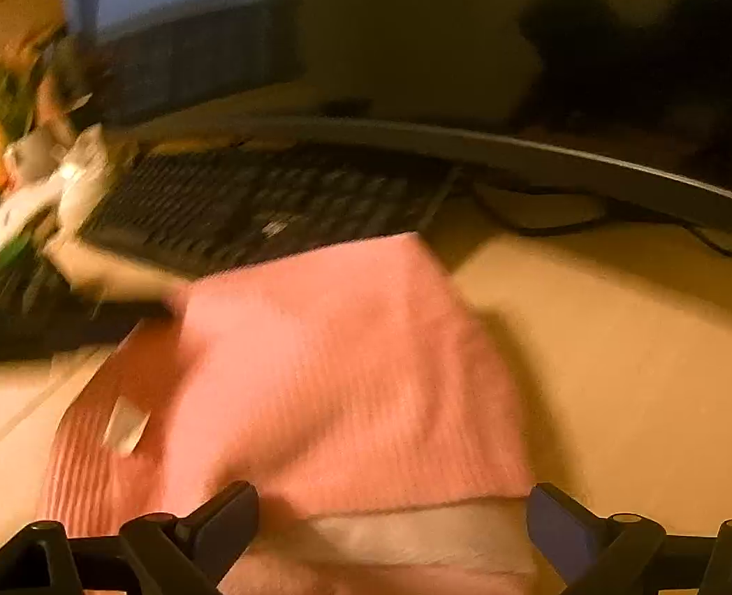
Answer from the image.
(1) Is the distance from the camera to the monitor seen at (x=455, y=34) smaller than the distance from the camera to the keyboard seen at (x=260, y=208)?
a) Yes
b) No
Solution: a
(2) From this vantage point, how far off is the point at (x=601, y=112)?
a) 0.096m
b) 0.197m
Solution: b
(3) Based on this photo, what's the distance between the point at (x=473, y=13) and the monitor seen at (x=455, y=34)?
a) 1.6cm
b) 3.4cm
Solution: a
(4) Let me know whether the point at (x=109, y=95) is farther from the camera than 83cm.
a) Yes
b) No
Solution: b
